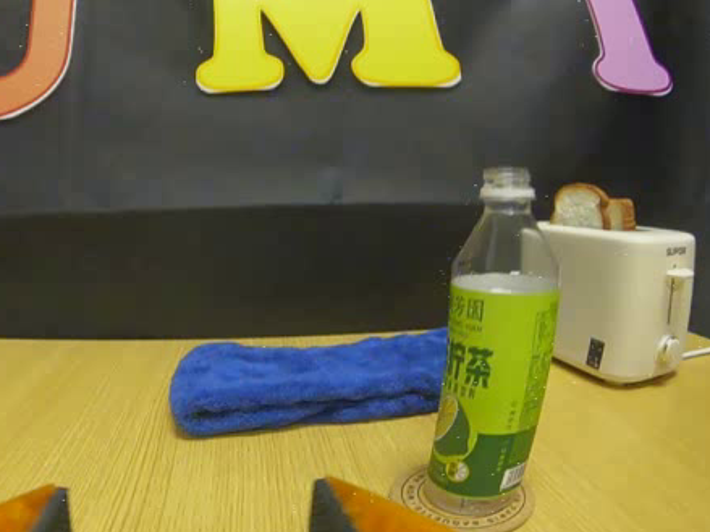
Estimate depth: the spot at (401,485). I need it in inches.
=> 11.2 in
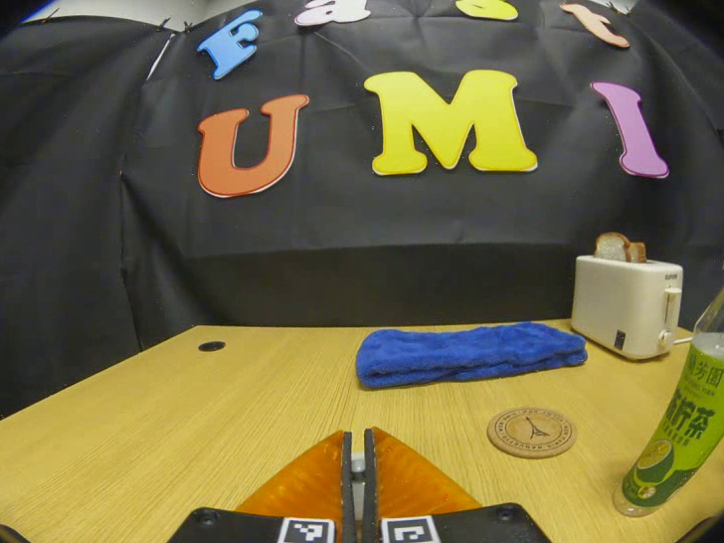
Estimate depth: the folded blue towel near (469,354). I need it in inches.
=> 14.5 in
